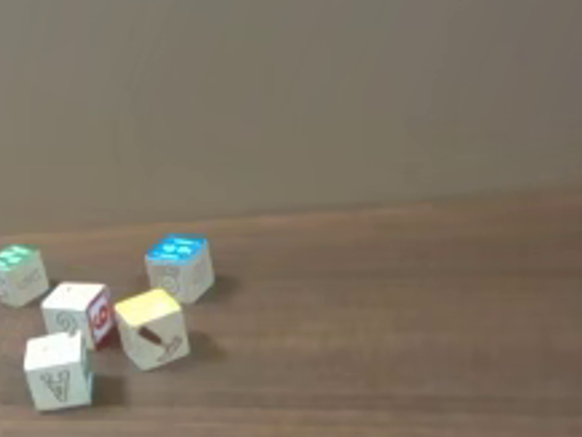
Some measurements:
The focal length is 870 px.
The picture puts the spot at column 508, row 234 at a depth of 56.1cm.
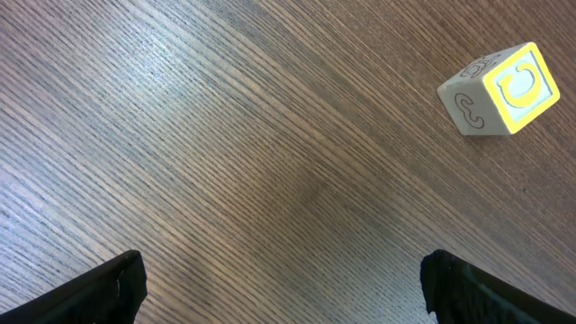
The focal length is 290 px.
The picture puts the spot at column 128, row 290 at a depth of 8.5cm.
